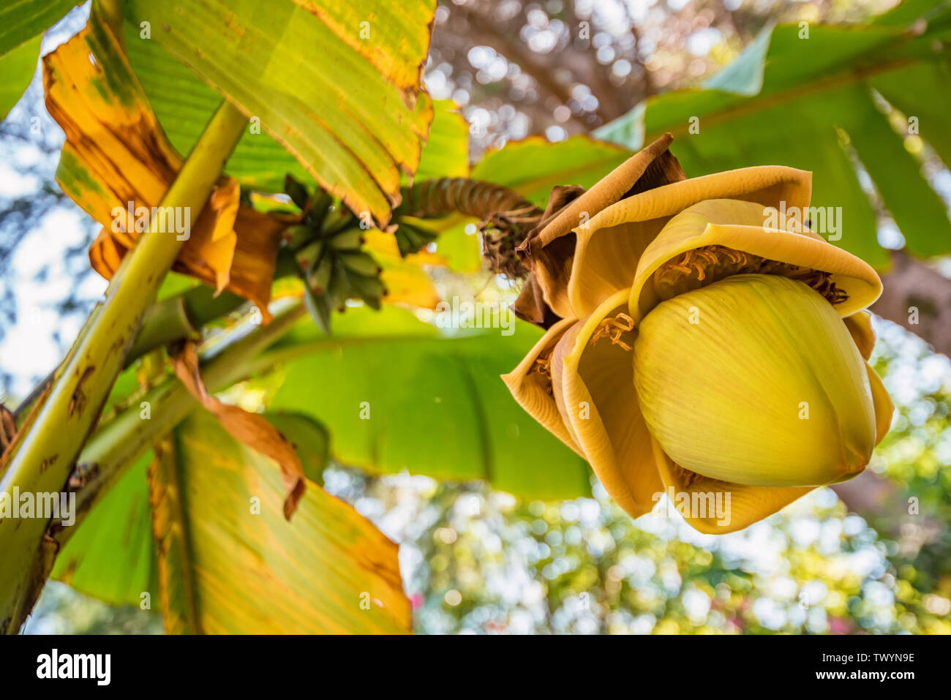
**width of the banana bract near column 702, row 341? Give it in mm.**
214 mm.

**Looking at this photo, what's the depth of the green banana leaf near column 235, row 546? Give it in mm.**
835 mm.

